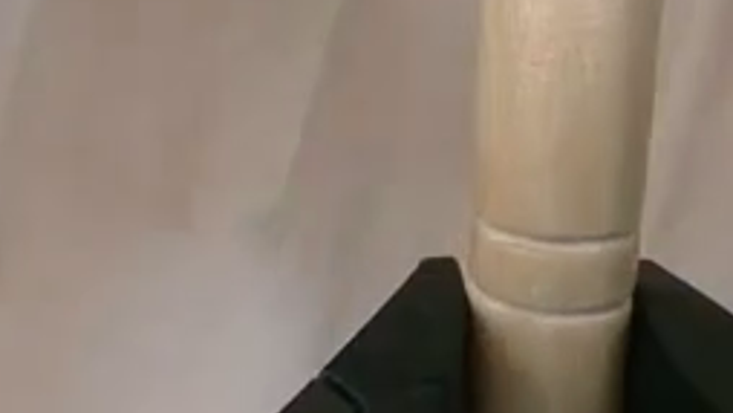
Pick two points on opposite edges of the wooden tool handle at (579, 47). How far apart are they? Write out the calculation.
Actual size ≈ 1.5 cm
Opposite edges: (481, 40), (653, 53)
Size in the image = sqrt((653 - 481)^2 + (53 - 40)^2) = 172 px
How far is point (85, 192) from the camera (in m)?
0.14
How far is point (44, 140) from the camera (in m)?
0.14
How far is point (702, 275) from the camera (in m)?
0.17
